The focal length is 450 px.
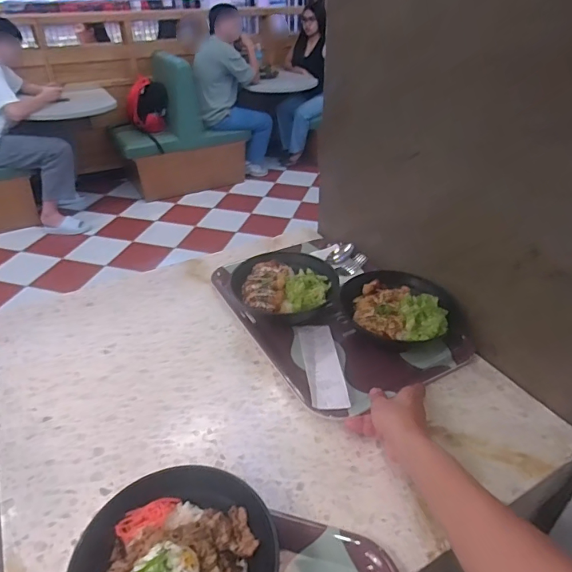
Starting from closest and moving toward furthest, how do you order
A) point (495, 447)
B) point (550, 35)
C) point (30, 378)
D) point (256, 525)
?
1. point (256, 525)
2. point (550, 35)
3. point (495, 447)
4. point (30, 378)

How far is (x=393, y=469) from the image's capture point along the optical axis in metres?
0.558

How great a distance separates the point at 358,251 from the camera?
0.926 meters

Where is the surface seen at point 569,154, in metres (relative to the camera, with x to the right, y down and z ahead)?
(0.332, -0.155, 0.527)

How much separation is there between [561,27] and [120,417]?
0.720 metres

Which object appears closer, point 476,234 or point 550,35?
point 550,35

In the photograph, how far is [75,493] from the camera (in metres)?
0.540

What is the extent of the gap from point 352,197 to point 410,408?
506 mm

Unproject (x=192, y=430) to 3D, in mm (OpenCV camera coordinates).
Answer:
(-126, 195, 608)

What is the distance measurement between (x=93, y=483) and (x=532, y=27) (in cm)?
75.2

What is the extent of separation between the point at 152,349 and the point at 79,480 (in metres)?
0.235

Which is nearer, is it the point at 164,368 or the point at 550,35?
the point at 550,35

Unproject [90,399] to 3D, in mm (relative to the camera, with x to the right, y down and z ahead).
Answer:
(-282, 164, 650)

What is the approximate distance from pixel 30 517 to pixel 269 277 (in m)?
0.466

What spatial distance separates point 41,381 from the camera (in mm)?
677

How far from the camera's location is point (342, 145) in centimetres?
89.2

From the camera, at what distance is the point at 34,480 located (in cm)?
55.2

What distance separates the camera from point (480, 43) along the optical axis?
596 mm

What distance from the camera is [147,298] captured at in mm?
858

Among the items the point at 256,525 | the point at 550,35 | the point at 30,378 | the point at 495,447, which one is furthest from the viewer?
the point at 30,378

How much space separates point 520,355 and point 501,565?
0.382m

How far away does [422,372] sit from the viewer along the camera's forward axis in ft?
2.277

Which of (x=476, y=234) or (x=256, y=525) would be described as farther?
(x=476, y=234)
